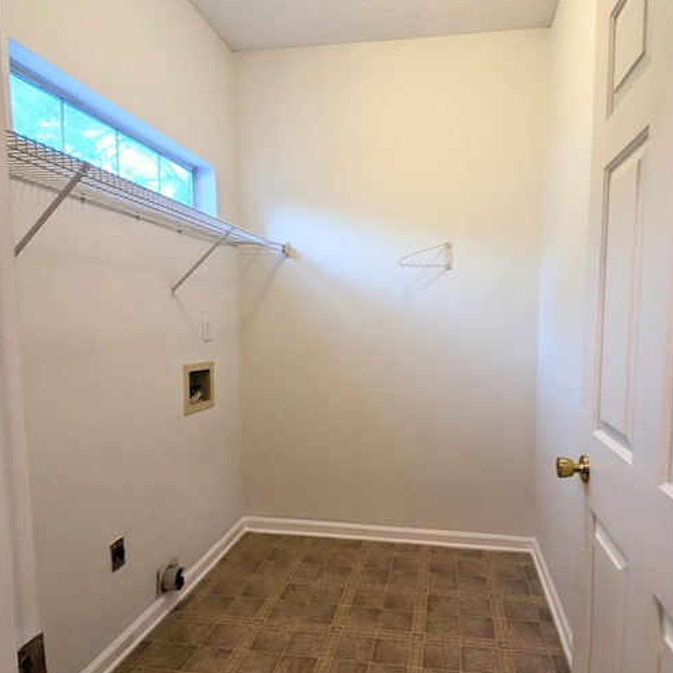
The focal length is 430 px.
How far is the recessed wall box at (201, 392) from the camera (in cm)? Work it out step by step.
Edges: (198, 363), (199, 412)
Actual size ≈ 25.0 cm
Apparent size = √((199 - 198)² + (412 - 363)²) = 49 px
Depth = focal length × actual size / apparent size = 430 × 25.0 / 49 = 219.4 cm
